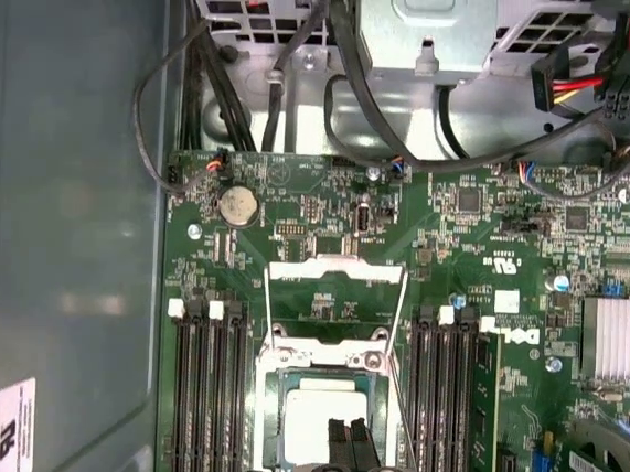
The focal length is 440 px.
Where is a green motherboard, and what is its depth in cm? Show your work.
Pixel: (501, 261)
Edges: (161, 328), (580, 340)
Size in the image = √((580 - 161)² + (340 - 328)²) = 419 px
True size ≈ 22.7 cm
Distance from the camera = focal length × true size / size in the image = 440 × 22.7 / 419 = 23.8 cm
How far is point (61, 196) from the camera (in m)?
0.14
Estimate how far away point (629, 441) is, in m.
0.18
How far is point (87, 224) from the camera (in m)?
0.16
